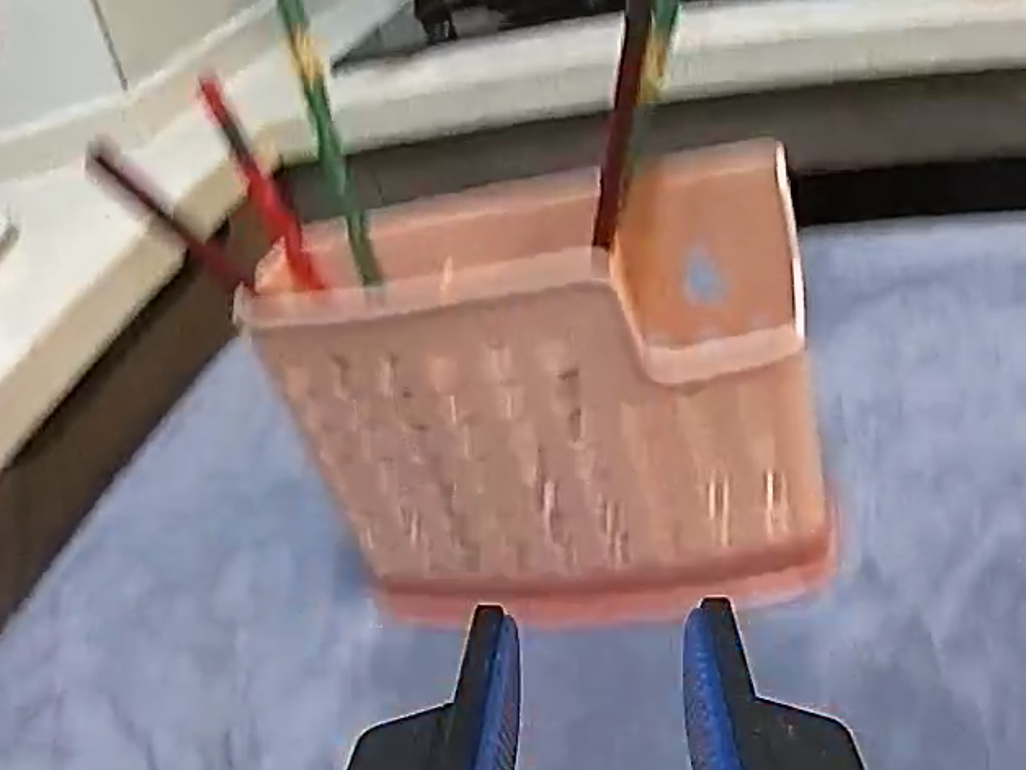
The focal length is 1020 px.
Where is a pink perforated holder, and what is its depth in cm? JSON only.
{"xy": [551, 430], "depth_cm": 32.7}
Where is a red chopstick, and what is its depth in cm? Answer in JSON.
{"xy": [115, 172], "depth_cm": 28.1}
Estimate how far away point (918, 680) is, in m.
0.313
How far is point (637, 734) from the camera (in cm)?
32.4
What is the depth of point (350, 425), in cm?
34.3
